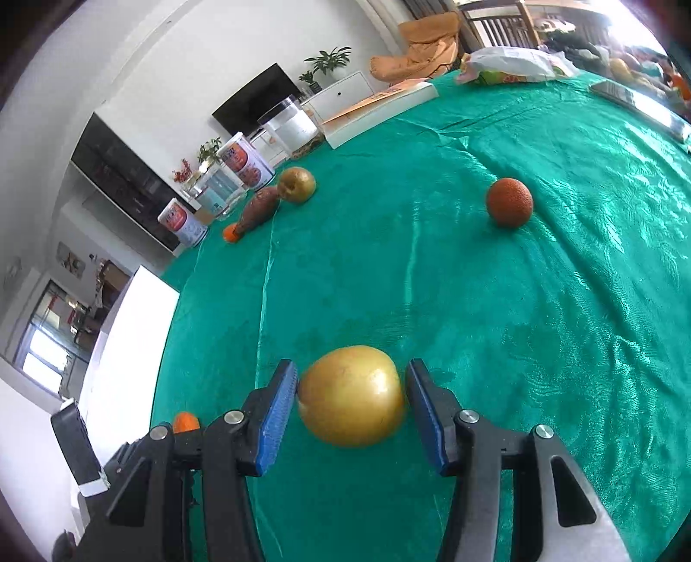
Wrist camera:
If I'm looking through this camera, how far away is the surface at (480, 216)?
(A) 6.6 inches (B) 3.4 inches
(A)
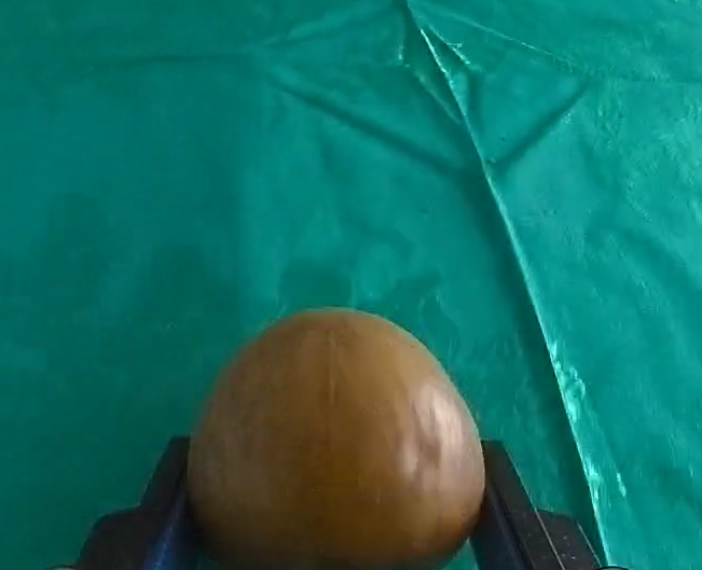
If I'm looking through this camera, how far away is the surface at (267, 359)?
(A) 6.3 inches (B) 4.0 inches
(B)
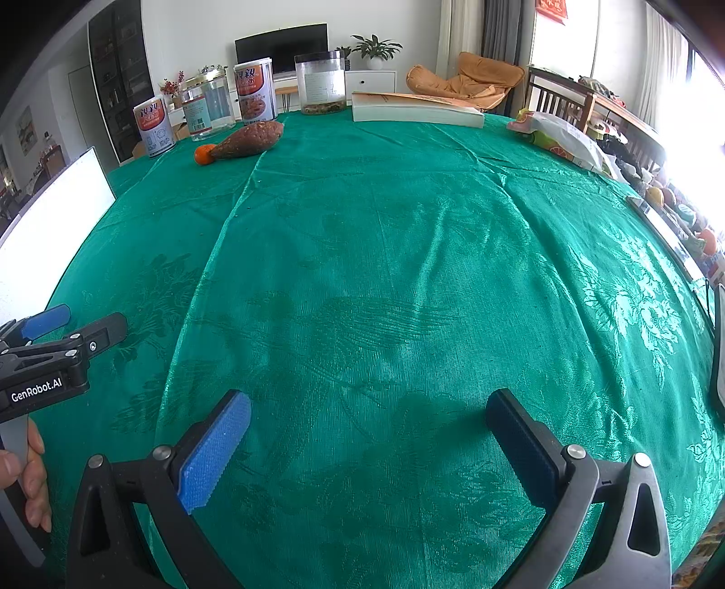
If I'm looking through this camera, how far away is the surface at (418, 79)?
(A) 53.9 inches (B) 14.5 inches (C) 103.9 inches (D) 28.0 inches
(A)
